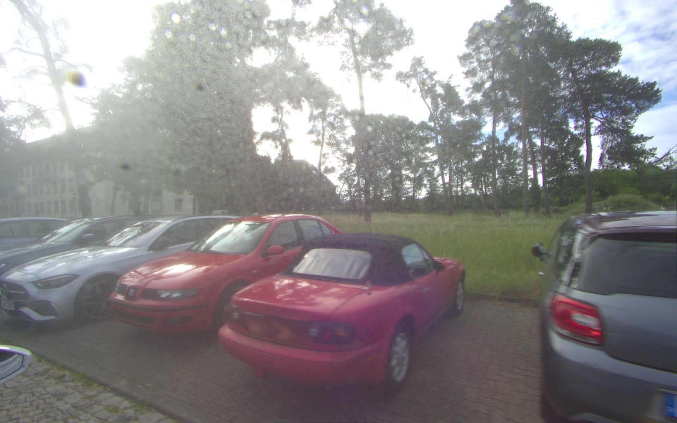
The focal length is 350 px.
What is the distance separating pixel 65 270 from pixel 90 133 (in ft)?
109

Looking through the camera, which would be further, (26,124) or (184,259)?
(26,124)

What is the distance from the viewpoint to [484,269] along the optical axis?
672 cm

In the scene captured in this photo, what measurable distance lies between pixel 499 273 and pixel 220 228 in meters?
5.09

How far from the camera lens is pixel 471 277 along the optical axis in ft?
20.8

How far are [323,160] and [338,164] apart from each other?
2.62 meters

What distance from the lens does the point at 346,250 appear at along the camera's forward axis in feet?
11.7

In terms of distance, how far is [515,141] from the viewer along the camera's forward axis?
47.7m

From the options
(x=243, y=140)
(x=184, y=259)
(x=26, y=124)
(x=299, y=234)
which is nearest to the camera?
(x=184, y=259)

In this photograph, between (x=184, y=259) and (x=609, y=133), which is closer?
(x=184, y=259)

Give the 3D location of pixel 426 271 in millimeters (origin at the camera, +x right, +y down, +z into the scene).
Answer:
(1015, 605, 4033)

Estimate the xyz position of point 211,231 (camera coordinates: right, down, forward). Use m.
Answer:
(-2.13, 0.22, 5.77)

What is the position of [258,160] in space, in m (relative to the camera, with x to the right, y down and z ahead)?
(-3.80, -2.62, 16.36)

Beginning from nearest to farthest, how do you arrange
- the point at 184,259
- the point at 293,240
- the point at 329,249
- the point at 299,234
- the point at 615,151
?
the point at 329,249 < the point at 184,259 < the point at 299,234 < the point at 293,240 < the point at 615,151

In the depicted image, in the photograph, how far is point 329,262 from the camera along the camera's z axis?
12.6 ft

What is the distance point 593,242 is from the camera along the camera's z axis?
2.34m

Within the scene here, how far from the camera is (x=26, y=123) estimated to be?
21.7m

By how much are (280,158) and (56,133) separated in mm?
20681

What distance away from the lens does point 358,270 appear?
4.43 metres

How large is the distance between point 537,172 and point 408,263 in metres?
47.8

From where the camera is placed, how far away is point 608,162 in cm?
3794

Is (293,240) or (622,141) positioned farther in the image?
(622,141)

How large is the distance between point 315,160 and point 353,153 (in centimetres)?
656
